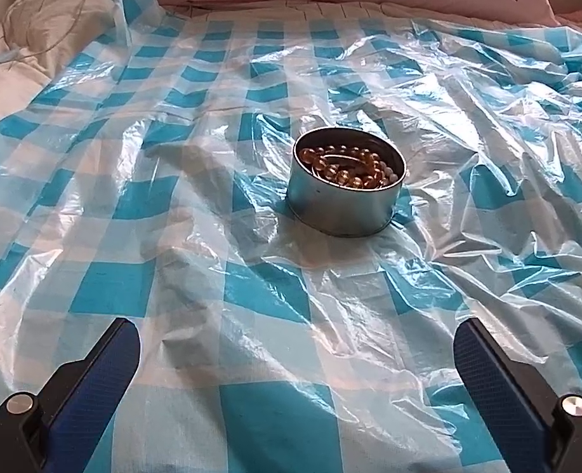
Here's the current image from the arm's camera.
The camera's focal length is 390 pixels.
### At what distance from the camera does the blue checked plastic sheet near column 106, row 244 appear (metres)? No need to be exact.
0.29 m

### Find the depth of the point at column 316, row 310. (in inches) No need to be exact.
10 in

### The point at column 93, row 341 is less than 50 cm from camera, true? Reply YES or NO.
YES

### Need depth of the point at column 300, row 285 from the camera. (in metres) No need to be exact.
0.27 m

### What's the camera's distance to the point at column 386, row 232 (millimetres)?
318 mm

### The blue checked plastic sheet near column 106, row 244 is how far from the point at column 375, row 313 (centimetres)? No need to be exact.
21 cm

